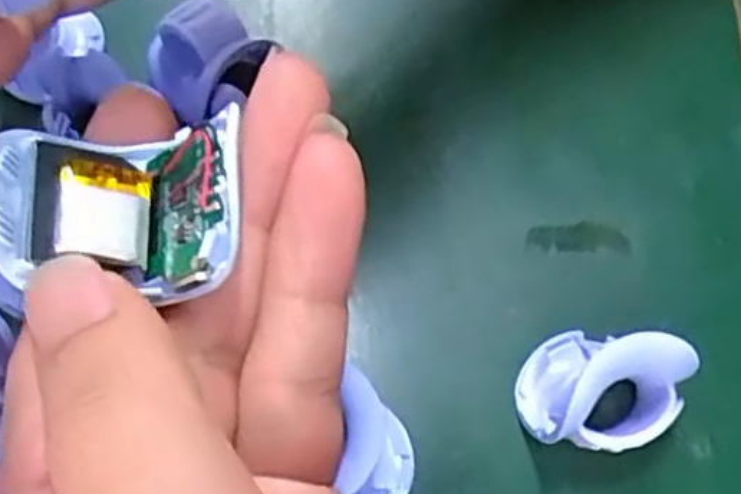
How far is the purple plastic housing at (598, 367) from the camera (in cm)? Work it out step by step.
Edges: (518, 374), (696, 374)
Physical size ~ 4.5 cm
Size in pixels = 696 - 518 = 178 px
Focal length ~ 850 px
Distance from the camera = focal length * physical size / size in pixels = 850 * 4.5 / 178 = 21.5 cm
